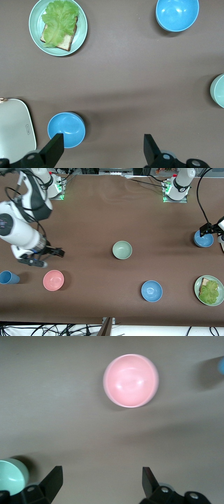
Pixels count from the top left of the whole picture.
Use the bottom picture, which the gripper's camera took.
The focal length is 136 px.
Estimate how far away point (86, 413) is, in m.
0.431
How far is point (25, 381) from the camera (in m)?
0.427
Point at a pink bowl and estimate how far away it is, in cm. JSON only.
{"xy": [130, 380], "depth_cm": 39.3}
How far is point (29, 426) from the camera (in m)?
0.452
